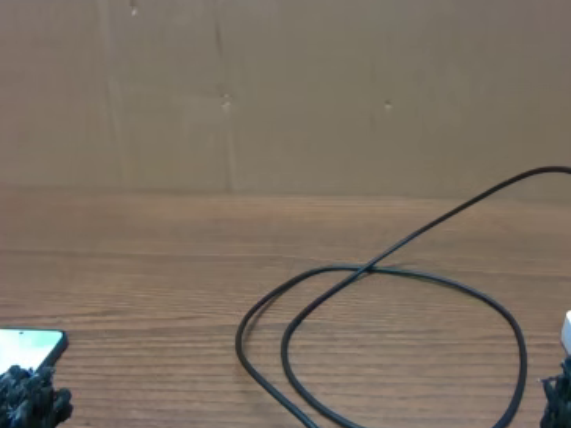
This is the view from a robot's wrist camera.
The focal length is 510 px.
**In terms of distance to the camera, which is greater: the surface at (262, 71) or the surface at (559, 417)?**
The surface at (262, 71).

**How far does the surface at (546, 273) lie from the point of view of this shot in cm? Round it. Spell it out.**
Forty-six centimetres.

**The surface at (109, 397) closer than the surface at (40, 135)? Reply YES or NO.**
YES.

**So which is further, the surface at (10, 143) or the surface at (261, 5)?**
The surface at (10, 143).

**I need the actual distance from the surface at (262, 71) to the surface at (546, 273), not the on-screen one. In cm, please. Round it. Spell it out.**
Thirty-seven centimetres.

